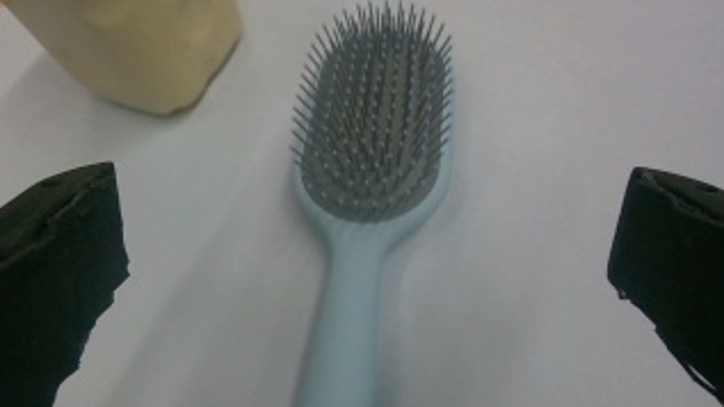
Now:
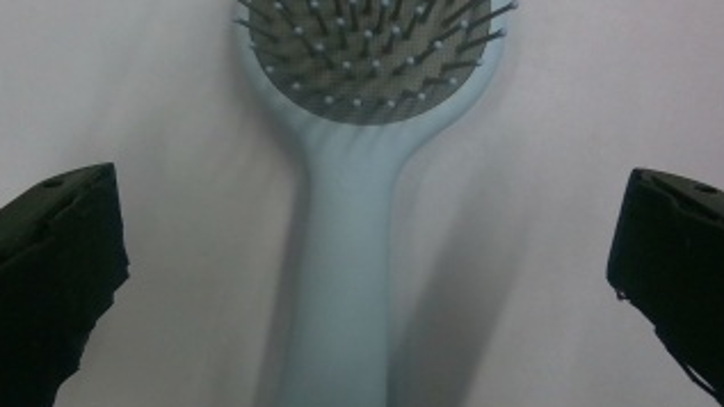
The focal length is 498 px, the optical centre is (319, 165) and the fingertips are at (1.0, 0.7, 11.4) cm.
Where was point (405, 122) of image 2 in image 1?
[389, 221]
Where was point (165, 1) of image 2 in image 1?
[251, 157]
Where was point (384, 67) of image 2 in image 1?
[376, 188]
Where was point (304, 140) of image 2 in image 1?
[329, 233]
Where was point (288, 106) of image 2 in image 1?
[320, 212]
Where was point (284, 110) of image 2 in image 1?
[317, 215]
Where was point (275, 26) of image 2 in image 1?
[313, 167]
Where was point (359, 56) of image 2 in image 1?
[363, 183]
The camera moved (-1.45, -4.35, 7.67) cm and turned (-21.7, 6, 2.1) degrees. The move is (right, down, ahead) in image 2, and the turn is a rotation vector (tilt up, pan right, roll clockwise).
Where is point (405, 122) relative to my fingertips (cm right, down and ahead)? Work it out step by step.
Match in image 1: (389, 221)
Lens distortion: small
Without the rotation = (389, 221) rotated by (21.7, -6, -2.1) degrees = (336, 27)
Disparity in y = 27 - 122 = -95 px
Pixels from centre = 27 - 165 = -138 px
Depth = (focal length × move down - pixels from centre × move ahead) / disparity = (498 × (-4.35) - (-138) × 7.67) / (-95) = (-2166.3 - (-1058.46)) / (-95) = -1107.84 / (-95) = 11.7 cm
Right of the camera = (x - centre x) × depth / focal length = (405 - 319) × 11.7 / 498 = 2.0 cm
Down from the camera = (y - centre y) × depth / focal length = (122 - 165) × 11.7 / 498 = -1.0 cm
From the fingertips = (right, down, depth) - fingertips = (2.0, -1.0, 11.7) - (1.0, 0.7, 11.4) = (1.0, -1.7, 0.3) cm
Would closing now pinch that exact spot? maybe
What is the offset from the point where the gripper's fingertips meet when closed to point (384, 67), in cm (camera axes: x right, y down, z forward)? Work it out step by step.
Match in image 1: (376, 188)
Lens distortion: small
Without the rotation = (376, 188) rotated by (21.7, -6, -2.1) degrees = (322, -8)
Disparity in y = -8 - 67 = -75 px
Pixels from centre = -8 - 165 = -173 px
Depth = (focal length × move down - pixels from centre × move ahead) / disparity = (498 × (-4.35) - (-173) × 7.67) / (-75) = (-2166.3 - (-1326.91)) / (-75) = -839.39 / (-75) = 11.2 cm
Right of the camera = (x - centre x) × depth / focal length = (384 - 319) × 11.2 / 498 = 1.5 cm
Down from the camera = (y - centre y) × depth / focal length = (67 - 165) × 11.2 / 498 = -2.2 cm
From the fingertips = (right, down, depth) - fingertips = (1.5, -2.2, 11.2) - (1.0, 0.7, 11.4) = (0.5, -2.9, -0.2) cm
Would closing now pinch that exact spot? no
